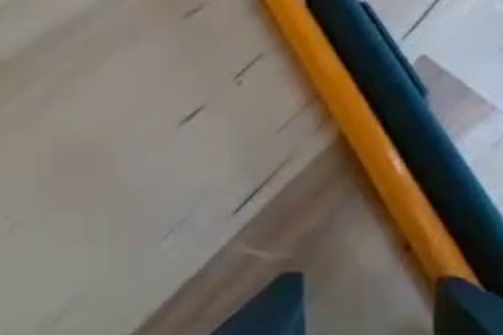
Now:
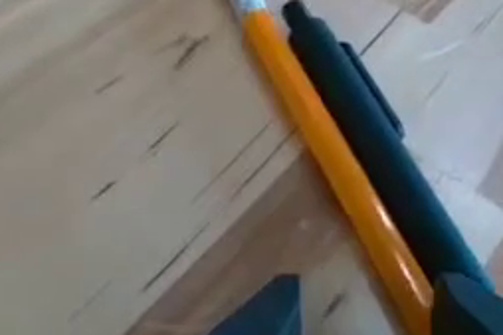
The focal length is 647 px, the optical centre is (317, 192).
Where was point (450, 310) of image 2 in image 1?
on the gripper
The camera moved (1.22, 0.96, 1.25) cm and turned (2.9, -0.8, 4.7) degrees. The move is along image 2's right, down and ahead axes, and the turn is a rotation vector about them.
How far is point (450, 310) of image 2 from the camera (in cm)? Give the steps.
Match in image 1: it moves with the camera, so can't triangulate
Depth ≈ 9.7 cm
